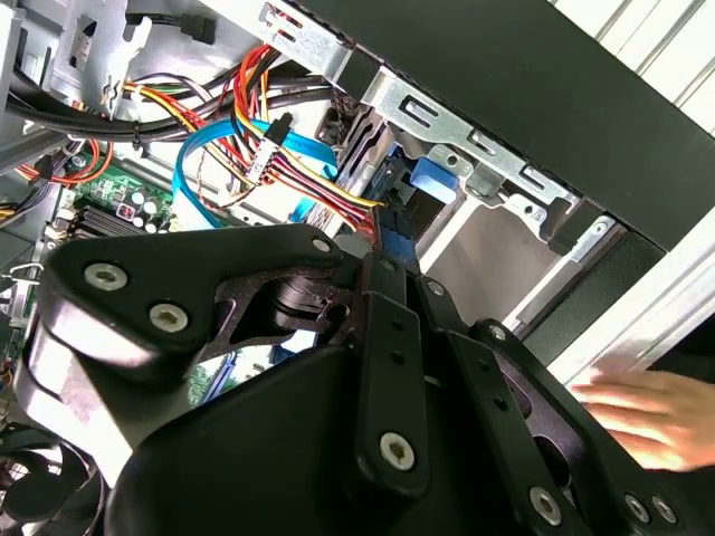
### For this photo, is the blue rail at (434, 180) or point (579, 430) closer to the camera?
Point (579, 430)

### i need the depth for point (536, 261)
20.5 centimetres

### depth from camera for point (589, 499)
8.5 centimetres

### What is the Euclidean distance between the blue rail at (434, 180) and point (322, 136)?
13.4 centimetres

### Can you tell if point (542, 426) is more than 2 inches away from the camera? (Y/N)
Y

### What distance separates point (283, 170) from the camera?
15.7 centimetres

